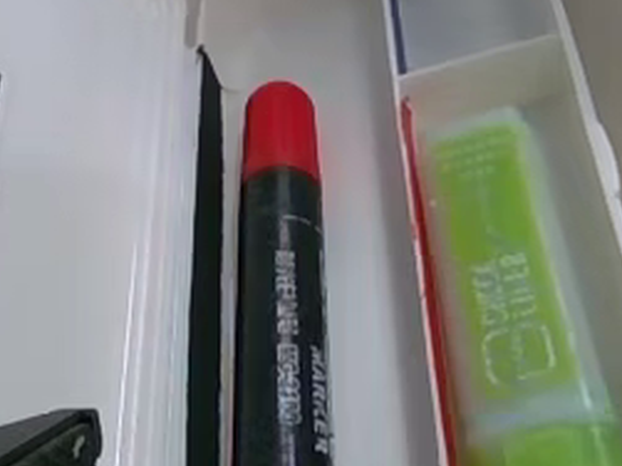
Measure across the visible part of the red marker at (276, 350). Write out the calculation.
Real size: about 1.7 cm
Opposite edges: (236, 350), (325, 350)
Size in pixels = 325 - 236 = 89 px
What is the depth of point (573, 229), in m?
0.192
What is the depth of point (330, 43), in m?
0.243
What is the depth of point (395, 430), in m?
0.185
